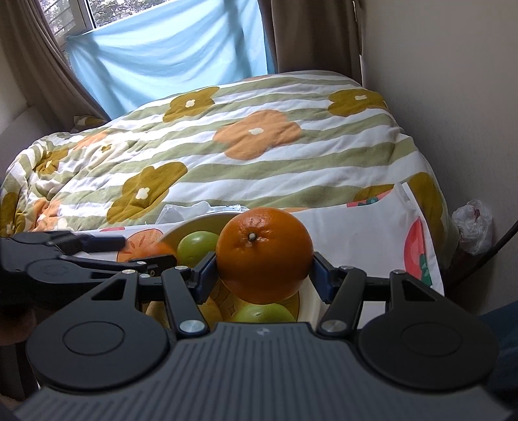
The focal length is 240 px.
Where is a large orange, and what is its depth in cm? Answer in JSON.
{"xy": [265, 247], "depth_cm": 11.3}
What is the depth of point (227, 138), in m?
0.785
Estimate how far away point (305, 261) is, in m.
0.118
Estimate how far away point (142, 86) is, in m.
1.337
